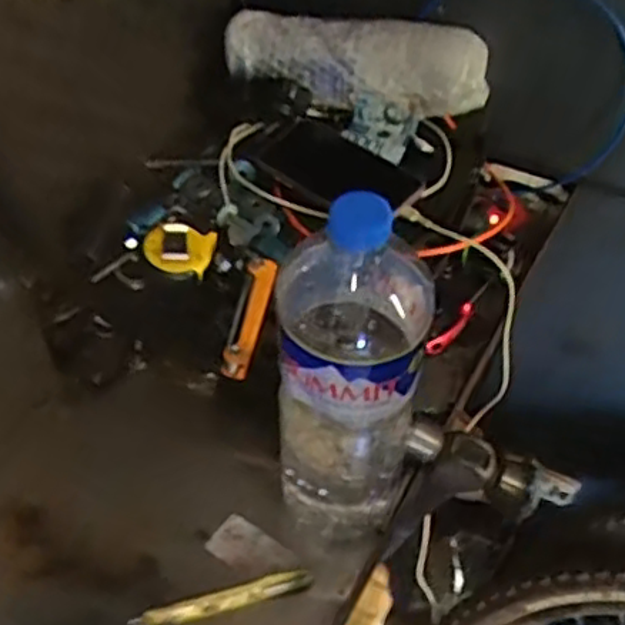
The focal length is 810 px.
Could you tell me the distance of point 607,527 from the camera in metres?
0.97

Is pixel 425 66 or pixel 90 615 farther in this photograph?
pixel 425 66

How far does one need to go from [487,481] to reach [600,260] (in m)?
0.37

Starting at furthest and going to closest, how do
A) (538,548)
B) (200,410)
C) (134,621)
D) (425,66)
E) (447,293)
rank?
(538,548) > (447,293) > (425,66) > (200,410) > (134,621)

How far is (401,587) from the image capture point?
118.9cm

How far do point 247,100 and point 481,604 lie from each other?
0.68 metres

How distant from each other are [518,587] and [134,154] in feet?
2.23

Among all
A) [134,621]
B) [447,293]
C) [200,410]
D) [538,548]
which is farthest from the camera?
[538,548]

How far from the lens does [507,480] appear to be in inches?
24.01

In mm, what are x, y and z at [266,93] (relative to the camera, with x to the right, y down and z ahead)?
(-44, -208, 772)

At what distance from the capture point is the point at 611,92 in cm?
78.1

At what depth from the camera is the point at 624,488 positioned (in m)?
1.12

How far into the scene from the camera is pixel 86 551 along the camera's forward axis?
0.61m

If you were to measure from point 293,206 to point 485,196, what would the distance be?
20.8cm

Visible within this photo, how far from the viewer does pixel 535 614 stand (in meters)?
0.99

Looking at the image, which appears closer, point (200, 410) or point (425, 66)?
point (200, 410)

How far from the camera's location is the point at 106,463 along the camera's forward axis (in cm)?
65.1

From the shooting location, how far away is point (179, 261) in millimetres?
682

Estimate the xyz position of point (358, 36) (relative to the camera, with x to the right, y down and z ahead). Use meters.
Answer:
(0.043, -0.258, 0.761)

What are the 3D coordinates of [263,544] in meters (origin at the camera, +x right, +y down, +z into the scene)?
(-0.037, 0.176, 0.610)

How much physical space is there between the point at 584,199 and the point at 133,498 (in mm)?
531

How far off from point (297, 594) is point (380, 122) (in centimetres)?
45.0
